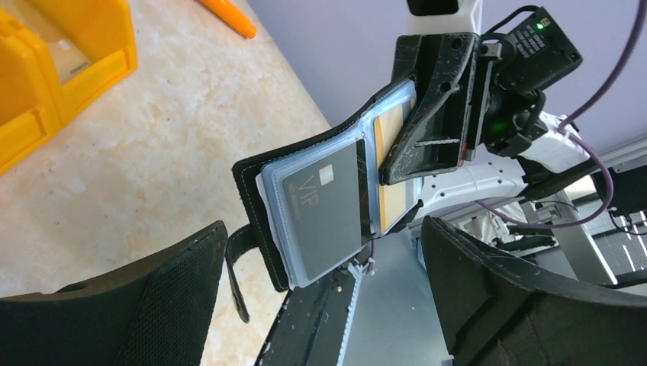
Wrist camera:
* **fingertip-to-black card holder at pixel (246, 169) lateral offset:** Left 4.0 centimetres.
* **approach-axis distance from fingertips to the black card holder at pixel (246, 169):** 2.7 centimetres.
